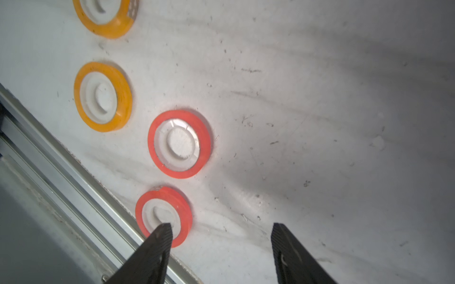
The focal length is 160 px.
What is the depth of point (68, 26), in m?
0.138
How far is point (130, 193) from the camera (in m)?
0.155
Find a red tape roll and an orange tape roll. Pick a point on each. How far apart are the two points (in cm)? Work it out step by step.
Red tape roll: pixel (185, 115), depth ≈ 12.0 cm
Orange tape roll: pixel (103, 98), depth ≈ 14.3 cm
Gap in the image plane ≈ 8.2 cm
Depth gap = 14.3 - 12.0 = 2.3 cm
Total distance = √(gap in the image plane² + depth gap²) = √(8.2² + 2.3²) = 8.5 cm
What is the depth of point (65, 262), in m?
0.201
